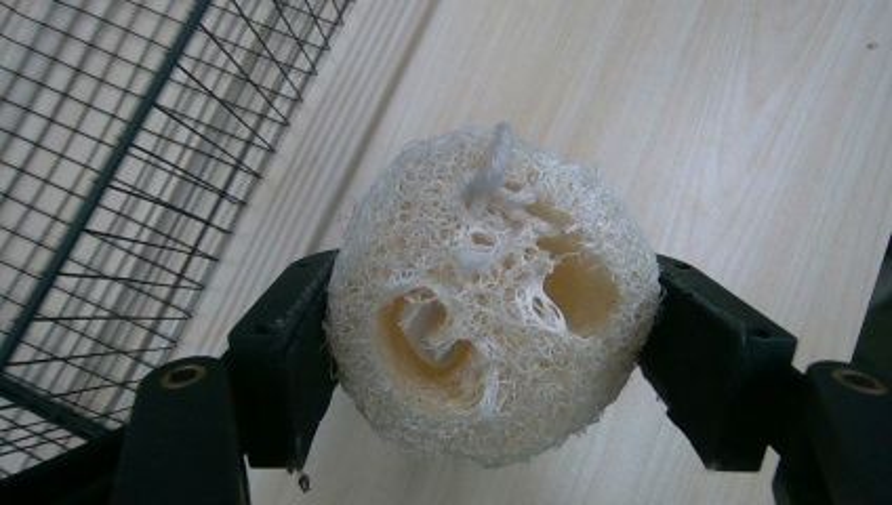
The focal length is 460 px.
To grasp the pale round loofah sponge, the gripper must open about 5.2 centimeters.
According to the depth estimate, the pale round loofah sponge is 6.8 centimeters from the camera.
